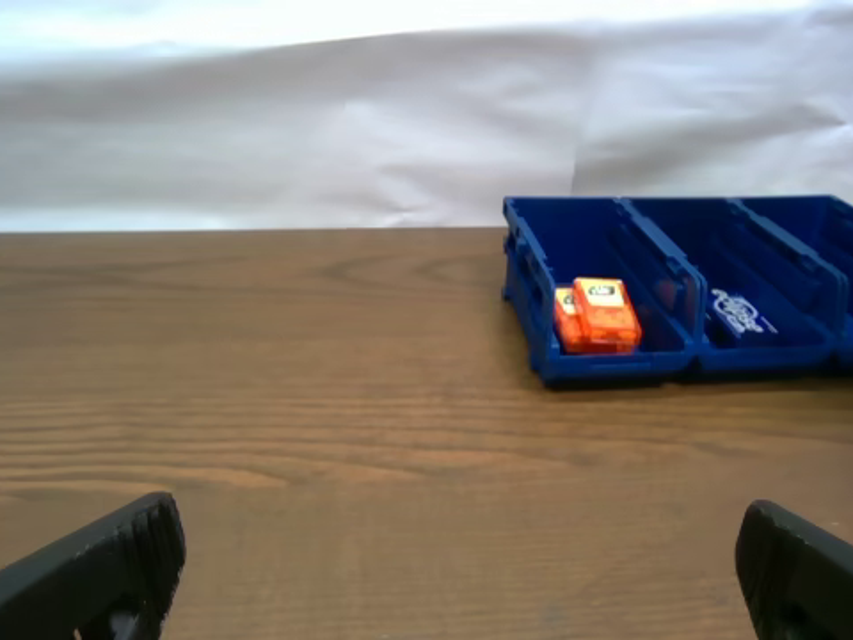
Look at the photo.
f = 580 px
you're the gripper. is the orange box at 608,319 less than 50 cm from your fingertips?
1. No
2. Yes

2

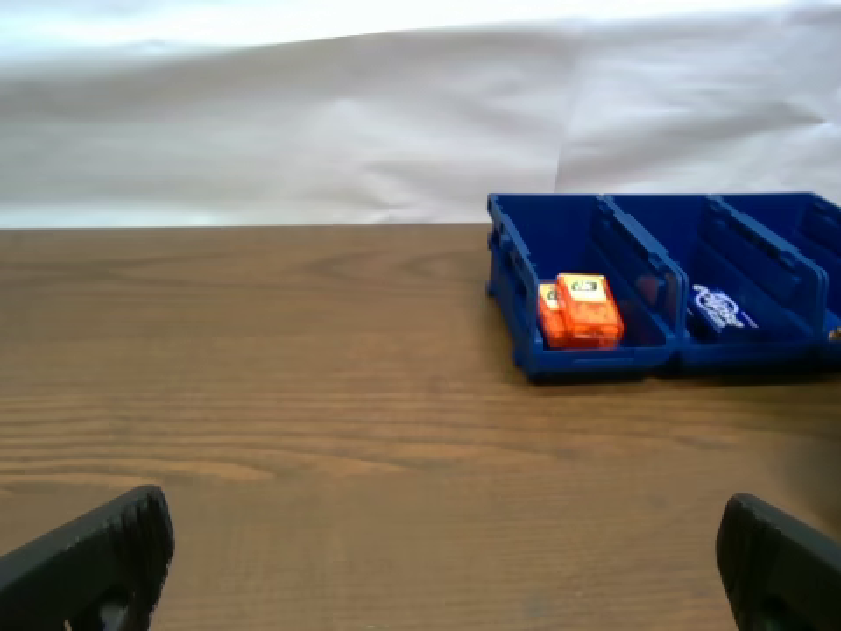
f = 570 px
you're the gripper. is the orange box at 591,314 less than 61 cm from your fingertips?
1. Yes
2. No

1

